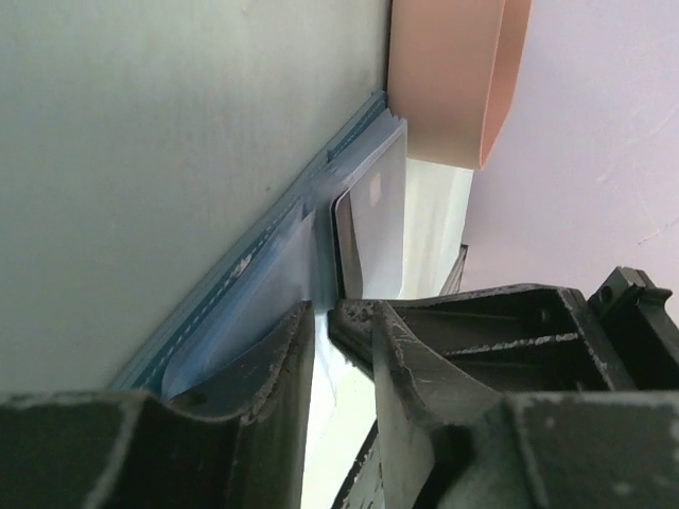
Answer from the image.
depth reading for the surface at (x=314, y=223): 0.138m.
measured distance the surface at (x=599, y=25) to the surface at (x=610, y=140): 0.140m.
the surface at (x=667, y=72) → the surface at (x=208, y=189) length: 0.642m.
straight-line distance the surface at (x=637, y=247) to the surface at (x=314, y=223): 0.633m.
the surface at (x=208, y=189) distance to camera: 0.098m.
